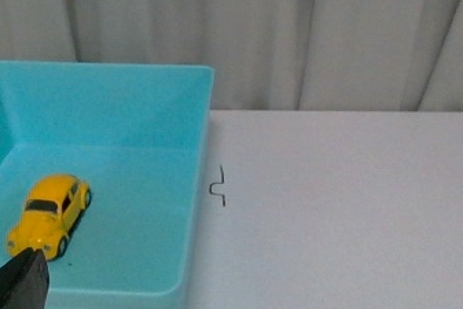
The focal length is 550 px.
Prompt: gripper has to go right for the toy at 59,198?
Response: no

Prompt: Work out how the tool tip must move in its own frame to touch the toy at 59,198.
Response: 133 mm left, 203 mm down and 292 mm forward

